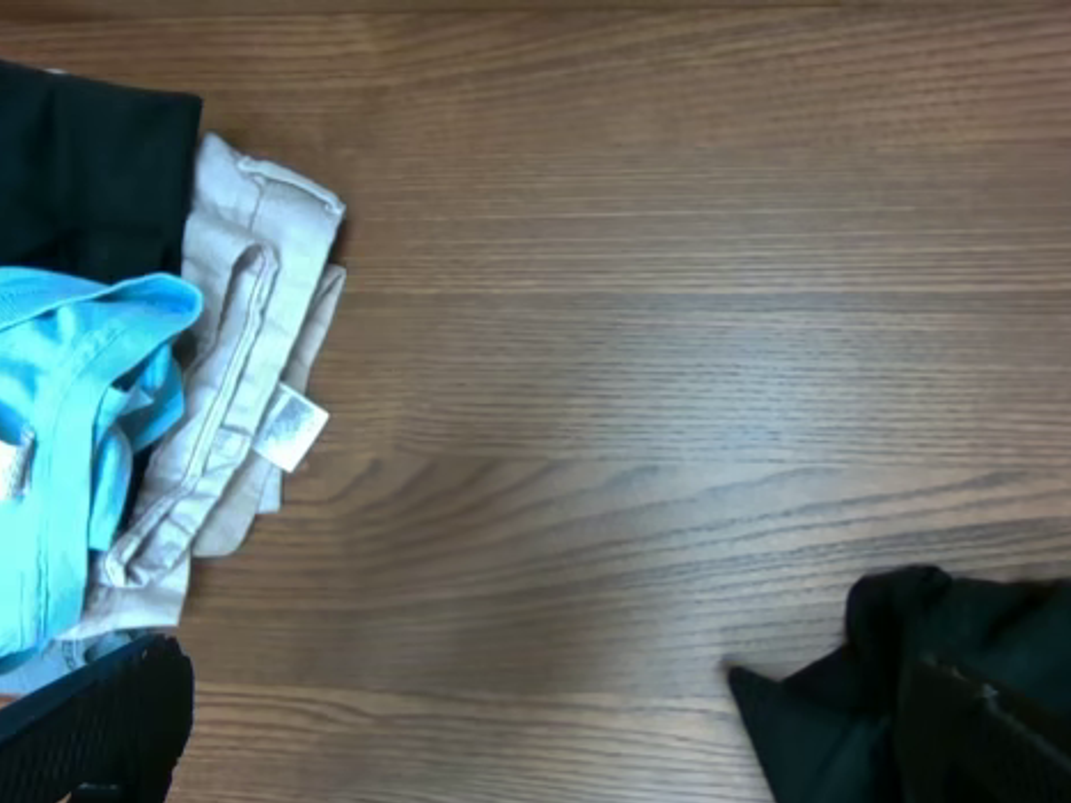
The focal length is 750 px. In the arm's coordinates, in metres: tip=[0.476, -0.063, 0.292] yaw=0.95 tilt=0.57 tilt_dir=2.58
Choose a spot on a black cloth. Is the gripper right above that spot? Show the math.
Black cloth: pixel (30, 159)
Where the gripper would land: (567, 545)
Error right in the image ≈ -0.235 m
Error up in the image ≈ 0.167 m
Image right, in the arm's axes = (cos(yaw), sin(yaw)) = (cos(0.95), sin(0.95)) = (0.582, 0.813)
Image up, in the arm's axes = (-sin(yaw), cos(yaw)) = (-0.813, 0.582)
Move = error right × image right + error up × image up = -0.235 × (0.582, 0.813) + 0.167 × (-0.813, 0.582) = (-0.273, -0.094) m
Goal = tip + move = (0.476, -0.063) + (-0.273, -0.094) = (0.203, -0.157) m
Length of the move = √((-0.273)² + (-0.094)²) = 0.289 m
Lined up (within 0.02 m)? 0.289 ≥ 0.02, so no
